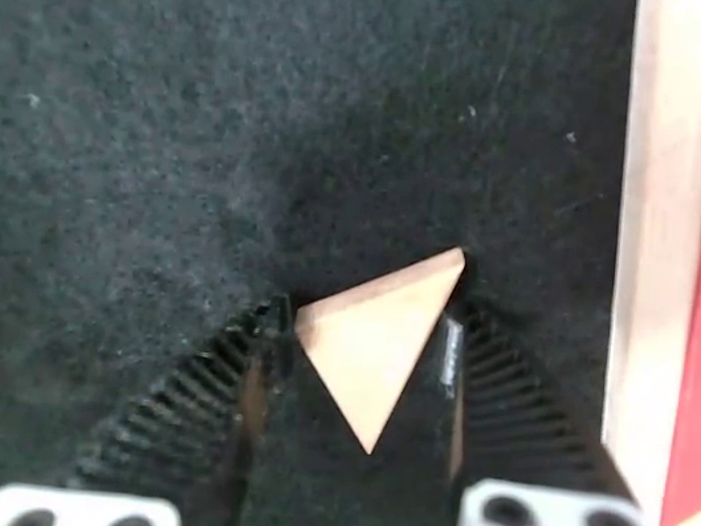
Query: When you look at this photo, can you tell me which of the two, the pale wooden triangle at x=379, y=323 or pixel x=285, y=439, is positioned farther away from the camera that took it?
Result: pixel x=285, y=439
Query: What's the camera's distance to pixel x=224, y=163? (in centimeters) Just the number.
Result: 11.5
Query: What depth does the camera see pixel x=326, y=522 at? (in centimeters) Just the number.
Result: 15.7
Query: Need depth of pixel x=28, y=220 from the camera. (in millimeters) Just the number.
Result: 124
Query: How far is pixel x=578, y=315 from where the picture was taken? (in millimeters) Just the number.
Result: 124
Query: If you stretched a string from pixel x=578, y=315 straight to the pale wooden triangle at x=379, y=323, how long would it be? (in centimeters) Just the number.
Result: 4.0
